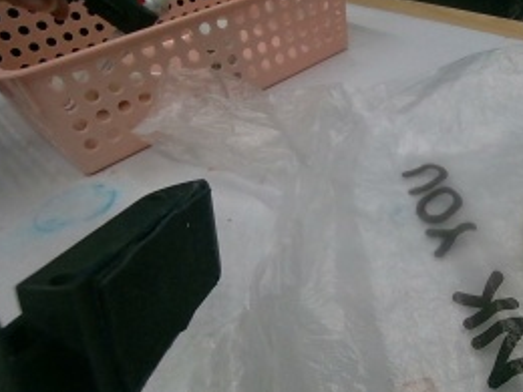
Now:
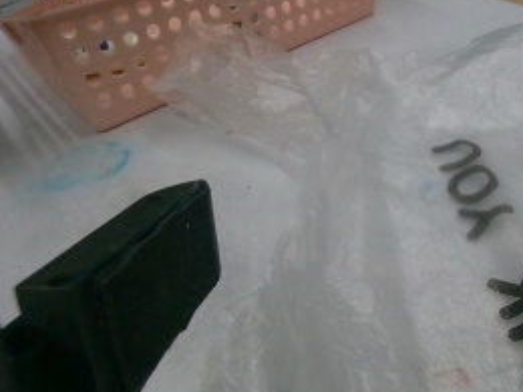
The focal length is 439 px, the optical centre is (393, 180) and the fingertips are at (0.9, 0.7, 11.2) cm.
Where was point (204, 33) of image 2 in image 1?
[183, 77]
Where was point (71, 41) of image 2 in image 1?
[58, 91]
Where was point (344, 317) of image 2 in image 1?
[316, 335]
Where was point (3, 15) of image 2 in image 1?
out of view
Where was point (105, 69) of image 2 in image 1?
[91, 116]
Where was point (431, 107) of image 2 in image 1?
[400, 135]
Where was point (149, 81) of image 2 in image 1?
[133, 125]
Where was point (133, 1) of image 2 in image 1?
[117, 50]
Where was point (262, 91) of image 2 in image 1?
[239, 129]
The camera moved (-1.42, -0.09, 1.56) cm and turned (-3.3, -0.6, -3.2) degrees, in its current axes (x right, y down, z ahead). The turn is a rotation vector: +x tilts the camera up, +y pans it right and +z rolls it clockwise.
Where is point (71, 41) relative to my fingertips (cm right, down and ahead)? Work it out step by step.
Match in image 1: (58, 91)
Lens distortion: small
Without the rotation = (58, 91) rotated by (3.3, 0.6, 3.2) degrees = (67, 46)
Parallax in y = 46 - 41 = 5 px, too small to triangulate
Depth ≈ 25.0 cm
Right of the camera ≈ -18.6 cm
Down from the camera ≈ -8.0 cm
From the fingertips = (right, down, depth) - fingertips = (-18.6, -8.0, 25.0) - (0.9, 0.7, 11.2) = (-19.5, -8.7, 13.8) cm
Between the fingers? no
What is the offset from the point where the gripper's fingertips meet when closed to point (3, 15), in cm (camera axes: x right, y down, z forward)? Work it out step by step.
Match in image 1: out of view, so can't triangulate
Depth ≈ 20.9 cm
Right of the camera ≈ -18.8 cm
Down from the camera ≈ -8.0 cm
From the fingertips = (right, down, depth) - fingertips = (-18.8, -8.0, 20.9) - (0.9, 0.7, 11.2) = (-19.7, -8.7, 9.7) cm
Between the fingers? no
